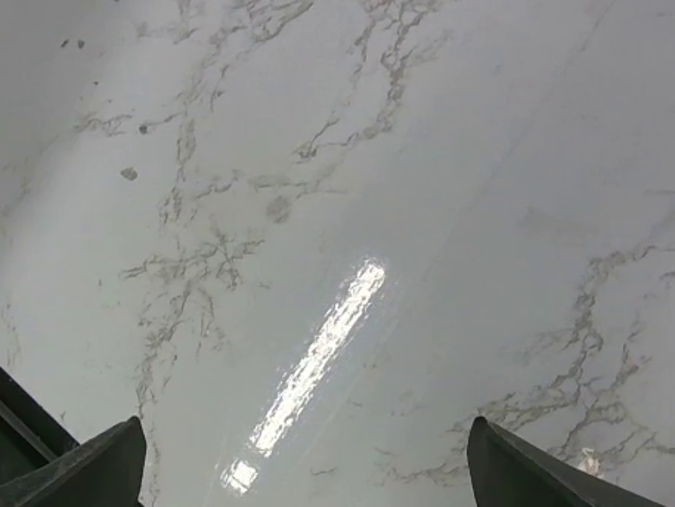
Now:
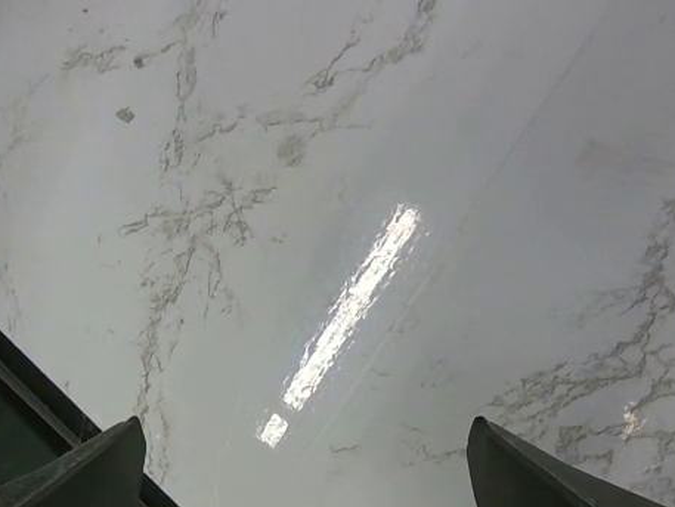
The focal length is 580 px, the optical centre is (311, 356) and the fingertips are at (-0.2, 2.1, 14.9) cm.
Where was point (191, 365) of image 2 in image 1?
[183, 397]
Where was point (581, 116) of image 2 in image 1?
[521, 188]
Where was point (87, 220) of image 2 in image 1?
[89, 266]
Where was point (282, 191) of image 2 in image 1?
[270, 244]
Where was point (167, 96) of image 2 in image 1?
[168, 159]
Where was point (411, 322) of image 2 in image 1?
[382, 359]
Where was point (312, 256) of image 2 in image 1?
[296, 300]
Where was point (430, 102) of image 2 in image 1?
[398, 173]
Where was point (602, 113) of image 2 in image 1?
[539, 187]
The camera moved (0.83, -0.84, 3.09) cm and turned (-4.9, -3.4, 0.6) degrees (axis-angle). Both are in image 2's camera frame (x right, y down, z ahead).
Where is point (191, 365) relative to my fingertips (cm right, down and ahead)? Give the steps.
Match in image 1: (183, 397)
Lens distortion: small
Without the rotation = (183, 397) rotated by (4.9, 3.4, -0.6) degrees = (219, 348)
Disparity in x = 219 - 191 = 28 px
Pixels from centre = 219 - 311 = -92 px
Depth = (focal length * move right - pixels from centre * move ahead) / disparity = (580 * 0.83 - (-92) * 3.09) / 28 = (481.4 - (-284.28)) / 28 = 765.68 / 28 = 27.3 cm
Right of the camera = (x - centre x) * depth / focal length = (191 - 311) * 27.3 / 580 = -5.6 cm
Down from the camera = (y - centre y) * depth / focal length = (365 - 356) * 27.3 / 580 = 0.4 cm
Offset = (right, down, depth) - fingertips = (-5.6, 0.4, 27.3) - (-0.2, 2.1, 14.9) = (-5.4, -1.7, 12.4) cm
If I closed now, would that point be between the fingertips? no
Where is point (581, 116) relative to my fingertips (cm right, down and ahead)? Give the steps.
Match in image 1: (521, 188)
Lens distortion: small, but the parallax is too slight for a reliable depth
Depth ≈ 20.1 cm
Right of the camera ≈ 9.5 cm
Down from the camera ≈ -8.4 cm
Offset = (right, down, depth) - fingertips = (9.5, -8.4, 20.1) - (-0.2, 2.1, 14.9) = (9.7, -10.5, 5.2) cm
If I closed now, would that point be between the fingertips? no
